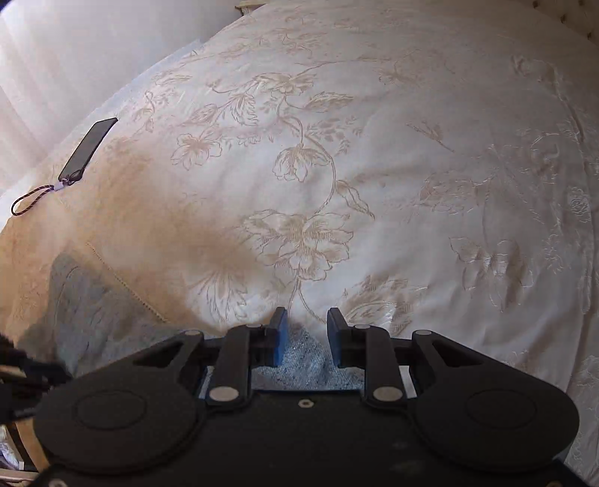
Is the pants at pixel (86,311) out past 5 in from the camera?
yes
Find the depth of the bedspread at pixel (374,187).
roughly 9.8 in
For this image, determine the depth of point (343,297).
roughly 8.1 in
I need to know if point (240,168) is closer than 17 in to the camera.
yes
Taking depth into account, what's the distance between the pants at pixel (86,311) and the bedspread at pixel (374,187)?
roughly 11.8 in
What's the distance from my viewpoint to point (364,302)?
roughly 7.9 in
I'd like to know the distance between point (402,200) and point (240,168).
roughly 6.6 in
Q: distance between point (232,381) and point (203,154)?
roughly 11.8 in
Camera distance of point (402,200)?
roughly 9.4 in
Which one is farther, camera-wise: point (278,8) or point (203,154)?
point (278,8)
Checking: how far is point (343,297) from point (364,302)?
roughly 0.7 in
